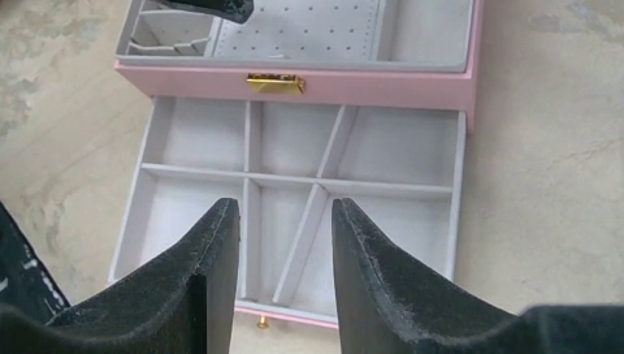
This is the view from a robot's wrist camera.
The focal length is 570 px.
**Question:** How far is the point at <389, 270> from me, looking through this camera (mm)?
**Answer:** 96

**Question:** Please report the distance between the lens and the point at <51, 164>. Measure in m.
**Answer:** 0.456

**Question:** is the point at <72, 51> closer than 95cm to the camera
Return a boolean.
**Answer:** true

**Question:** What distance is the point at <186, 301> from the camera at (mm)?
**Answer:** 81

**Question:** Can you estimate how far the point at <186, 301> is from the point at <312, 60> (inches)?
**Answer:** 10.4

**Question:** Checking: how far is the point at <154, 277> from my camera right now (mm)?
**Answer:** 91

